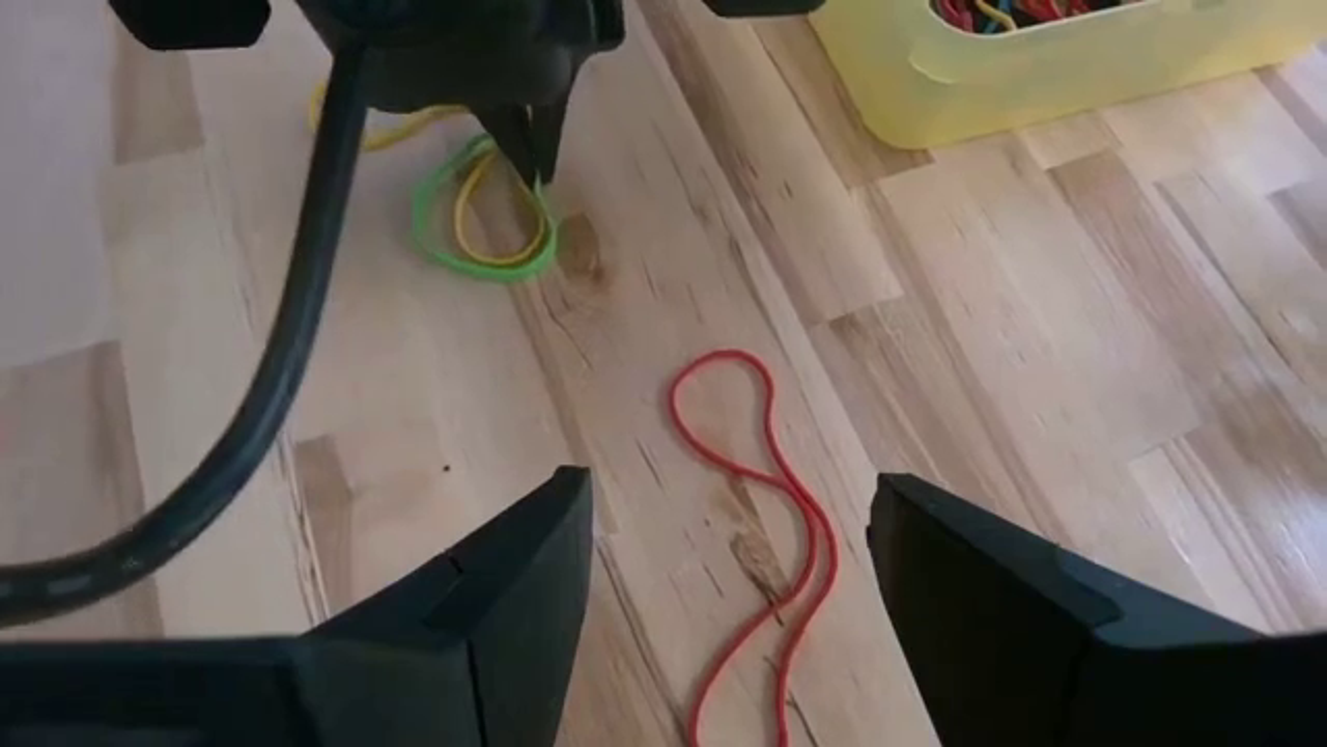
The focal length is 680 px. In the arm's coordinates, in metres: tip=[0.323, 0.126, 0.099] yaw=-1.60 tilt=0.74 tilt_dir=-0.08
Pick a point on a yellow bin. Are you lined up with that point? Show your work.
Yellow bin: pixel (946, 84)
Where the gripper would land if lowered vertically: (694, 562)
Error right in the image ≈ 0.085 m
Error up in the image ≈ 0.157 m
Image right, in the arm's axes = (cos(yaw), sin(yaw)) = (cos(-1.60), sin(-1.60)) = (-0.029, -1.000)
Image up, in the arm's axes = (-sin(yaw), cos(yaw)) = (1.000, -0.029)
Move = error right · image right + error up · image up = 0.085 · (-0.029, -1.000) + 0.157 · (1.000, -0.029) = (0.155, -0.090) m
Target = tip + move = (0.323, 0.126) + (0.155, -0.090) = (0.478, 0.036) m
Distance to move = √(0.155² + (-0.090)²) = 0.179 m
Lined up (within 0.02 m)? 0.179 ≥ 0.02, so no
